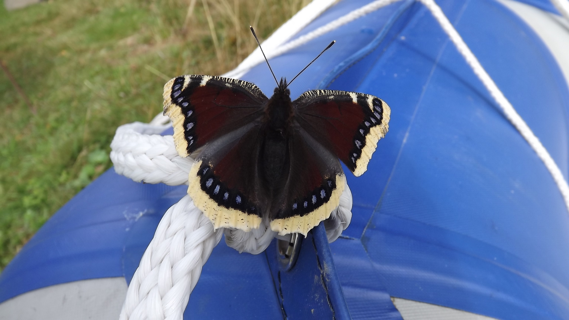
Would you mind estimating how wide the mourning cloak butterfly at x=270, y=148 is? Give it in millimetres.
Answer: Around 61 millimeters, I'd say.
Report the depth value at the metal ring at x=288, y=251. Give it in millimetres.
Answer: Roughly 109 millimeters.
